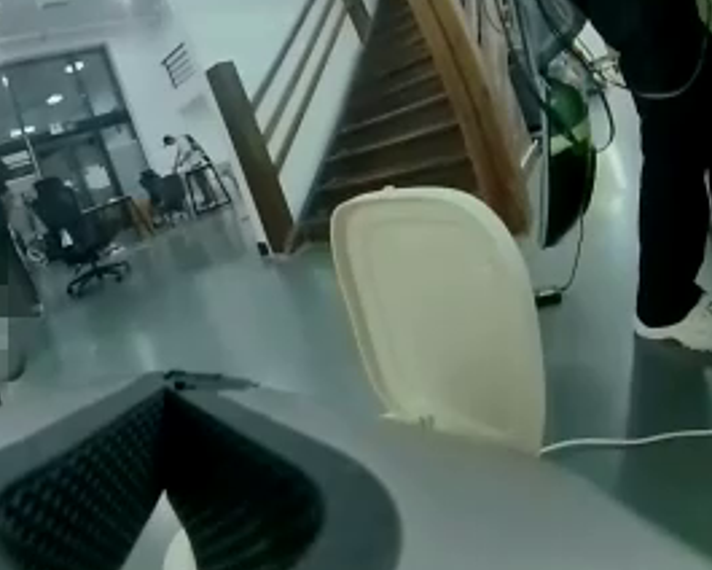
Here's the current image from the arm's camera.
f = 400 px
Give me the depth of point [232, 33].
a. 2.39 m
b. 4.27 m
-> a. 2.39 m
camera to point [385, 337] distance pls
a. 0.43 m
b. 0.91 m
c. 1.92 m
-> a. 0.43 m
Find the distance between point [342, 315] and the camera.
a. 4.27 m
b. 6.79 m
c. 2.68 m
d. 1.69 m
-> d. 1.69 m
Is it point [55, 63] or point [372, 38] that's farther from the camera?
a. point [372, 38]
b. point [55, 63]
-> b. point [55, 63]
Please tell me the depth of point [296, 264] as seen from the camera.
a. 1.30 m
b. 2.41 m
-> b. 2.41 m
